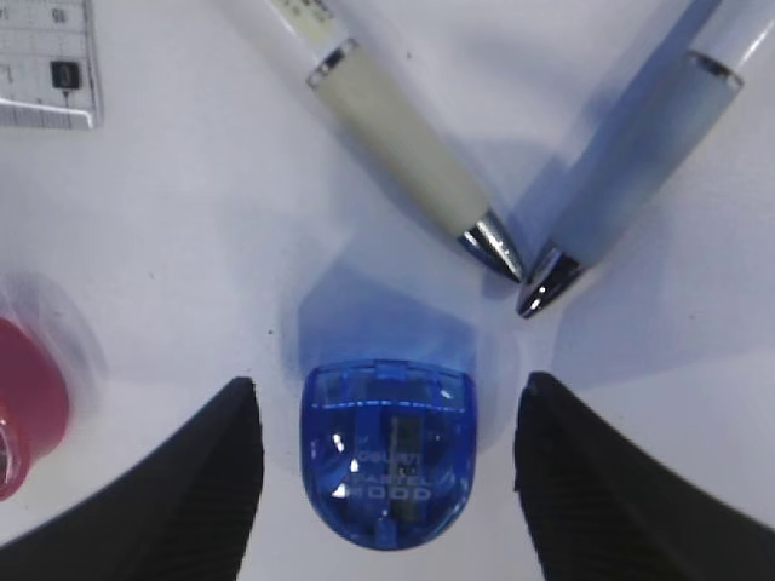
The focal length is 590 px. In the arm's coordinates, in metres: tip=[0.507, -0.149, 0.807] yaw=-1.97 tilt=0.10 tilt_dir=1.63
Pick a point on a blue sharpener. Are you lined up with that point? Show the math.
Blue sharpener: pixel (385, 454)
Where the gripper would land: (384, 391)
Error right in the image ≈ 0.001 m
Error up in the image ≈ -0.010 m
Image right, in the arm's axes = (cos(yaw), sin(yaw)) = (cos(-1.97), sin(-1.97)) = (-0.389, -0.921)
Image up, in the arm's axes = (-sin(yaw), cos(yaw)) = (0.921, -0.389)
Move = error right * image right + error up * image up = 0.001 * (-0.389, -0.921) + (-0.010) * (0.921, -0.389) = (-0.010, 0.003) m
New position = tip + move = (0.507, -0.149) + (-0.010, 0.003) = (0.497, -0.146) m
Length of the move = sqrt((-0.010)^2 + 0.003^2) = 0.010 m
Lined up (within 0.02 m)? 0.010 < 0.02, so yes
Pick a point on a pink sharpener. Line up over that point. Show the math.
Pink sharpener: pixel (24, 406)
Where the gripper would land: (384, 391)
Error right in the image ≈ -0.076 m
Error up in the image ≈ -0.007 m
Image right, in the arm's axes = (cos(yaw), sin(yaw)) = (cos(-1.97), sin(-1.97)) = (-0.389, -0.921)
Image up, in the arm's axes = (-sin(yaw), cos(yaw)) = (0.921, -0.389)
Move = error right * image right + error up * image up = -0.076 * (-0.389, -0.921) + (-0.007) * (0.921, -0.389) = (0.023, 0.073) m
New position = tip + move = (0.507, -0.149) + (0.023, 0.073) = (0.530, -0.076) m
Length of the move = sqrt(0.023^2 + 0.073^2) = 0.077 m
Lined up already (within 0.02 m)? 0.077 >= 0.02, so no
